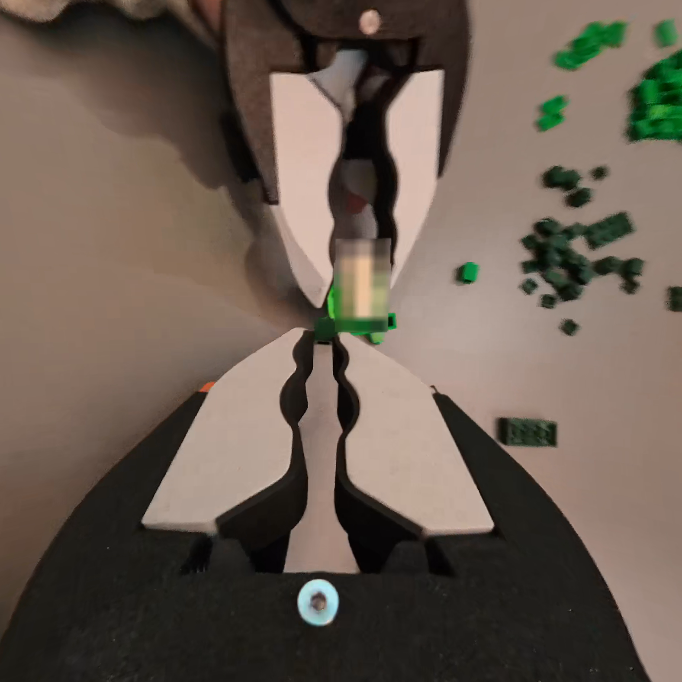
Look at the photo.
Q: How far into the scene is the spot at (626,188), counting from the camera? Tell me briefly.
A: The spot at (626,188) sits about 249 mm away.
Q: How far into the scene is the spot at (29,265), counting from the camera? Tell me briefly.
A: The spot at (29,265) sits about 182 mm away.
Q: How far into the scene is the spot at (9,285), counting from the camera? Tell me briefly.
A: The spot at (9,285) sits about 179 mm away.
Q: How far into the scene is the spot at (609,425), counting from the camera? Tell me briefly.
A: The spot at (609,425) sits about 230 mm away.
